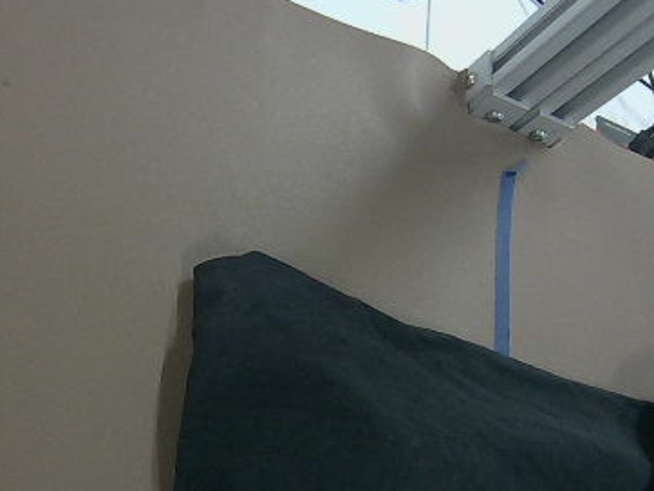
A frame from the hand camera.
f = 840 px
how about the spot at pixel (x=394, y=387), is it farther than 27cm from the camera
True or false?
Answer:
true
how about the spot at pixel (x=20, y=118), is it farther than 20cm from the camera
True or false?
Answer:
true
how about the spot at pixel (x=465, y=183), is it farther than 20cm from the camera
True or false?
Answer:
true
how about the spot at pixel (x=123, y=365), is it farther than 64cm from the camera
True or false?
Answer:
false
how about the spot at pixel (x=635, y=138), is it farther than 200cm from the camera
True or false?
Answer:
false
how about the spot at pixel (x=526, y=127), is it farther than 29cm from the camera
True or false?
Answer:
true
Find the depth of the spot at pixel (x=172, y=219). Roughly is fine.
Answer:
39cm
